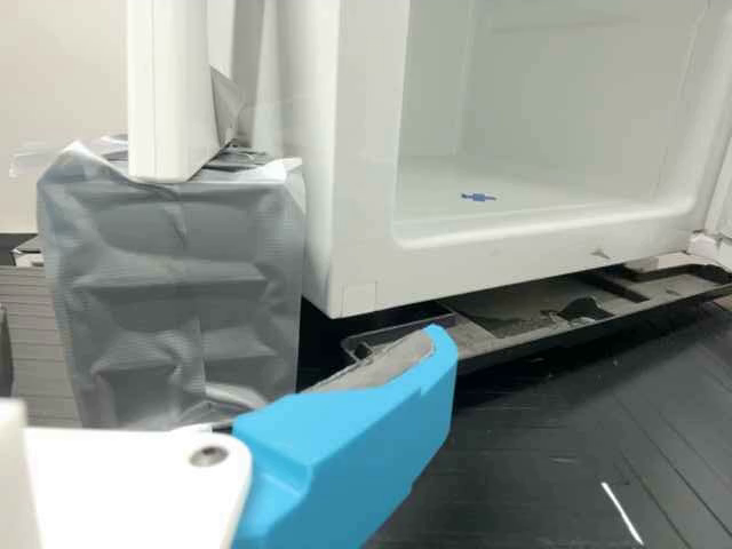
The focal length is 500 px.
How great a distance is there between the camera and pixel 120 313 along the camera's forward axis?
0.661 feet

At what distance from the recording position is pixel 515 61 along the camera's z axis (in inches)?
20.27

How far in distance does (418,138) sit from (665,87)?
281 mm

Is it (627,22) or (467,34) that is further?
(467,34)

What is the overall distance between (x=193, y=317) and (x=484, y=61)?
1.563 feet

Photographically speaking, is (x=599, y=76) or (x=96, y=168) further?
(x=599, y=76)

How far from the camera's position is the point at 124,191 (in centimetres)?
18.7

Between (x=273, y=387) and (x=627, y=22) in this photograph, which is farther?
(x=627, y=22)

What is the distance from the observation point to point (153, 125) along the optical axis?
0.18m

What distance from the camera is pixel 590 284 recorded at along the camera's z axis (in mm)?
361

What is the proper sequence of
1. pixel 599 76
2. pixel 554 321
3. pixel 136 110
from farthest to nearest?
pixel 599 76, pixel 554 321, pixel 136 110

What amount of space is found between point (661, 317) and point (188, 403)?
1.024 ft

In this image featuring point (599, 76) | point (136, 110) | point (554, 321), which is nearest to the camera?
point (136, 110)

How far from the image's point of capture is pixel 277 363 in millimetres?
230

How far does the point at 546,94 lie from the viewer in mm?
478

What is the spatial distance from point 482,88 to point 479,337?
387 millimetres

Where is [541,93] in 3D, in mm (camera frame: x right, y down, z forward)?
(165, -175, 484)

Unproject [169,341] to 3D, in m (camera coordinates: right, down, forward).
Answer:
(-0.085, 0.029, 0.212)

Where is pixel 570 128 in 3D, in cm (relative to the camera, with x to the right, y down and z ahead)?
(18.0, -13.2, 45.5)

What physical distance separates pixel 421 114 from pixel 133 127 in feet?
1.50

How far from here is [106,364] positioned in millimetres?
206

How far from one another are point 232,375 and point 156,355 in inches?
1.32

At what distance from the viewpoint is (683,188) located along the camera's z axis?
0.38 metres
